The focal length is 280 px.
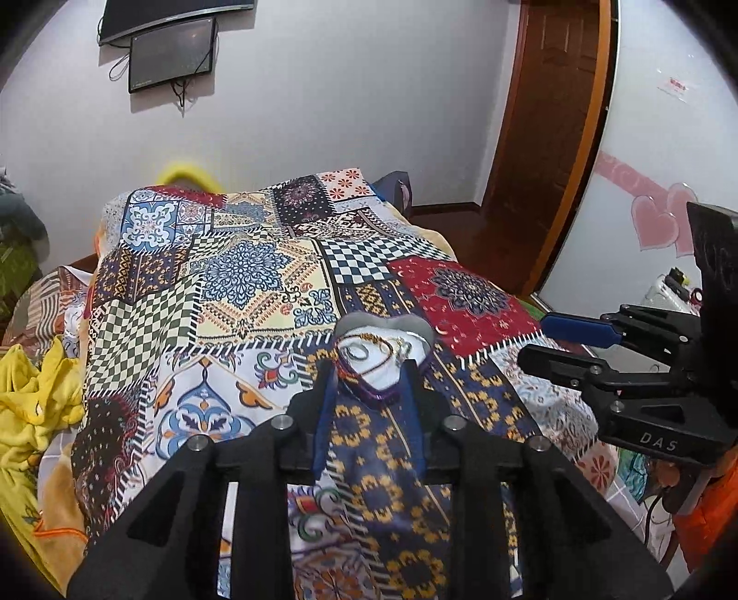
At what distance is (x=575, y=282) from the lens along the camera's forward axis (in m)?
0.994

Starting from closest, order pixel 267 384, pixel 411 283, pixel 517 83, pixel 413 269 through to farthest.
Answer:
pixel 267 384, pixel 411 283, pixel 413 269, pixel 517 83

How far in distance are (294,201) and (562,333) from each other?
0.702m

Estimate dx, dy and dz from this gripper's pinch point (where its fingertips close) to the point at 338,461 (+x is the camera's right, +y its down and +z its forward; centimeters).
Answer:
(-2.5, 9.8, 7.1)

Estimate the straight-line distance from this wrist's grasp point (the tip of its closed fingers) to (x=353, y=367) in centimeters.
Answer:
12.2

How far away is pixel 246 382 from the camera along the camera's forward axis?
242mm

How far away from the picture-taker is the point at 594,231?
33.52 inches

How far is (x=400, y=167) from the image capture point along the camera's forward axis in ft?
5.374

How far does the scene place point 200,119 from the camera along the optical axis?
3.036 ft

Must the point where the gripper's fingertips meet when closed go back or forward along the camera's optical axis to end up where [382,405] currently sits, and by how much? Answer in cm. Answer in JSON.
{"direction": "forward", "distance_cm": 11.1}

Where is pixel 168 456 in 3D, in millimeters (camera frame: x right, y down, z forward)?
(-148, 117, 143)

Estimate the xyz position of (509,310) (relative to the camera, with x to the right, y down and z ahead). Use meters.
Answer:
(0.191, 0.018, 0.354)

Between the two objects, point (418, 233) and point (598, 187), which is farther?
point (598, 187)

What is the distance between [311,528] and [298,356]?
6.98 inches

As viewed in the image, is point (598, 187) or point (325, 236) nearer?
point (325, 236)

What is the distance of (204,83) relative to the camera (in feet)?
2.683

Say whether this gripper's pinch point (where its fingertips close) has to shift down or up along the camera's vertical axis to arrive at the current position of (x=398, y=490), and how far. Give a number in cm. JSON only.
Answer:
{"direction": "down", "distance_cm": 11.6}

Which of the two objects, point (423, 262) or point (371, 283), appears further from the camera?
point (423, 262)

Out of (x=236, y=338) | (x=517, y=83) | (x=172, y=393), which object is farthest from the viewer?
(x=517, y=83)

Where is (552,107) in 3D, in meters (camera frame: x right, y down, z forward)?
(1.172, -1.217, 1.230)

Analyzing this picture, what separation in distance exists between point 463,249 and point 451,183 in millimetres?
560

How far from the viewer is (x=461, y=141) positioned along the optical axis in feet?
5.575

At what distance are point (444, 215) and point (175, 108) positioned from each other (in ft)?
6.254

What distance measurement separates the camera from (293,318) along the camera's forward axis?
31.7 cm

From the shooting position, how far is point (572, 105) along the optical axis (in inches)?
43.18

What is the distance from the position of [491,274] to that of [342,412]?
61.46 inches

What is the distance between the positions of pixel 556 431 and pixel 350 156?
5.097 ft
